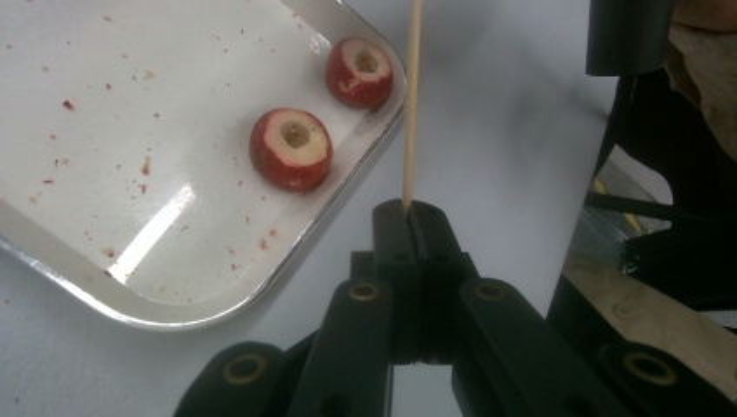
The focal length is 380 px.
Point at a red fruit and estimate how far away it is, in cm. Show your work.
Pixel: (291, 148)
Opposite edges: (250, 135), (330, 161)
Size in pixels = √((330 - 250)² + (161 - 135)²) = 84 px
Physical size ≈ 2.9 cm
Depth = focal length · physical size / size in pixels = 380 · 2.9 / 84 = 13.1 cm
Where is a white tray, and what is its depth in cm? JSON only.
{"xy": [145, 218], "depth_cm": 11.9}
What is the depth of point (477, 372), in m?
0.065
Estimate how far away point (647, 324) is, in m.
0.303
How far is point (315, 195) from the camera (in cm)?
14.7
